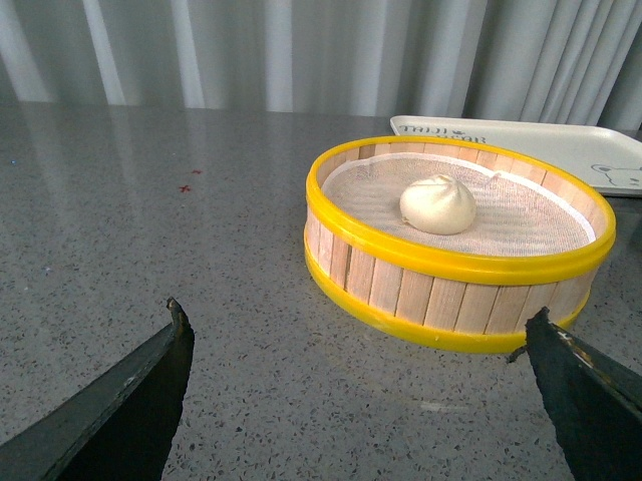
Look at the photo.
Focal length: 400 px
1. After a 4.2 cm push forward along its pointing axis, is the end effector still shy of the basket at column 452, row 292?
Yes
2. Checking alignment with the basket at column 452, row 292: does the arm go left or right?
right
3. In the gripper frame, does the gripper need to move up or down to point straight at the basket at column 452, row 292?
Down
